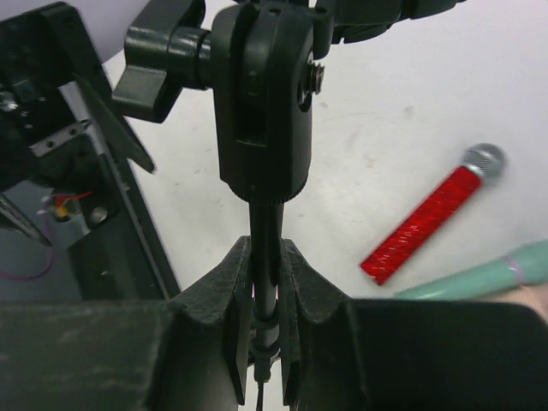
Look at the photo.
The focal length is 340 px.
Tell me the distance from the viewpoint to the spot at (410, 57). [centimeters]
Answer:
approximately 52.6 cm
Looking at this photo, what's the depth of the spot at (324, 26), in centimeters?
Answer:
approximately 9.0 cm
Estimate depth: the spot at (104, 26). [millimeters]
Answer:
approximately 701 mm
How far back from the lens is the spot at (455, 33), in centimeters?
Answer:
approximately 51.6 cm
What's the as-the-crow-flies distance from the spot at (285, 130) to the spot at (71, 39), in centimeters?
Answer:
approximately 22.3 cm
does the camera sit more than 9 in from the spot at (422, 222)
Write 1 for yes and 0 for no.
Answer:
1
